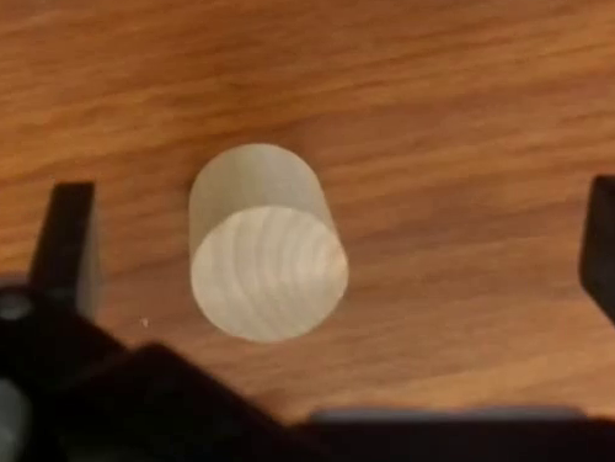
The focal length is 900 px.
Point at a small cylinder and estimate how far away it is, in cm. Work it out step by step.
Position in the image: (268, 251)
Endpoints: (189, 270), (332, 217)
Span in pixels = √((332 − 189)² + (270 − 217)²) = 153 px
Real span ≈ 2.7 cm
Distance = focal length × real span / span in pixels = 900 × 2.7 / 153 = 15.9 cm
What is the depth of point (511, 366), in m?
0.21
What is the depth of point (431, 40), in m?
0.18
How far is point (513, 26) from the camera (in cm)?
18.3
